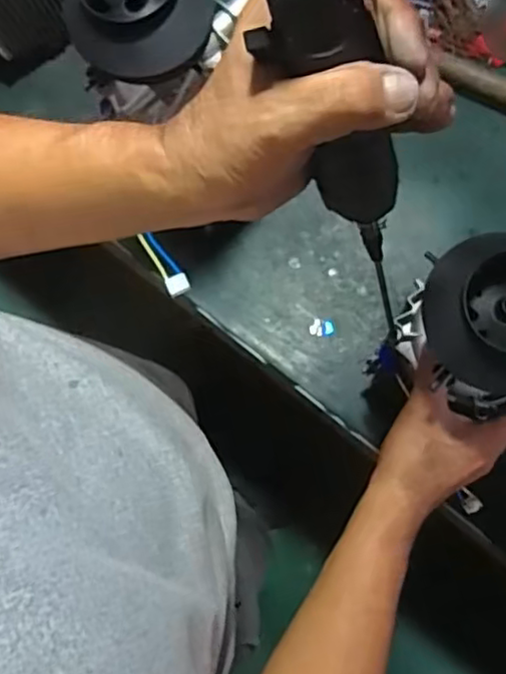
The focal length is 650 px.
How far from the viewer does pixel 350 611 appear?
0.409 meters

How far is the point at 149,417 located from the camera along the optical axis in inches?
14.94

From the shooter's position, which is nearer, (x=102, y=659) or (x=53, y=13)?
(x=102, y=659)

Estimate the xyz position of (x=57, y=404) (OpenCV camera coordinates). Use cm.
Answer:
(-9.4, 3.3, 33.6)

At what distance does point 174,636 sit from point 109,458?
10.1 centimetres

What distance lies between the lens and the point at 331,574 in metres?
0.438

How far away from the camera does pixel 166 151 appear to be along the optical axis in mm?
309

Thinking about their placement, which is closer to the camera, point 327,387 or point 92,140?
point 92,140

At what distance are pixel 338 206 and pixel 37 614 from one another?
234 millimetres

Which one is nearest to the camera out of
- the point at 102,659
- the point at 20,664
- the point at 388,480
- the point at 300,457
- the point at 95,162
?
the point at 20,664

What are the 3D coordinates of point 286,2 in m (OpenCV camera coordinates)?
(0.014, -0.125, 0.245)

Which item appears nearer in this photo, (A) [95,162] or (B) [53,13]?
(A) [95,162]

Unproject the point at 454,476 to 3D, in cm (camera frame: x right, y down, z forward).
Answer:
(15.3, 10.5, 47.6)

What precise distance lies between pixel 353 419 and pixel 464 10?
1.647 ft

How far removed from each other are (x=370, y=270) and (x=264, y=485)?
0.813 meters

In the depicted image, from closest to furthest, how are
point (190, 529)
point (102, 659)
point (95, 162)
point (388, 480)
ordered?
point (102, 659), point (95, 162), point (190, 529), point (388, 480)

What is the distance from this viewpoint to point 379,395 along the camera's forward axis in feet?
2.337

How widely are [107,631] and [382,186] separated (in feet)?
0.803

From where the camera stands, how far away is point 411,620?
133.6cm

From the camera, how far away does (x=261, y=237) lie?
77.0 centimetres

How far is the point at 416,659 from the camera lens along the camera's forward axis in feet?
4.300

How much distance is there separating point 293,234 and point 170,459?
44.1 centimetres

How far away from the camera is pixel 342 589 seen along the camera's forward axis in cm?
42.3
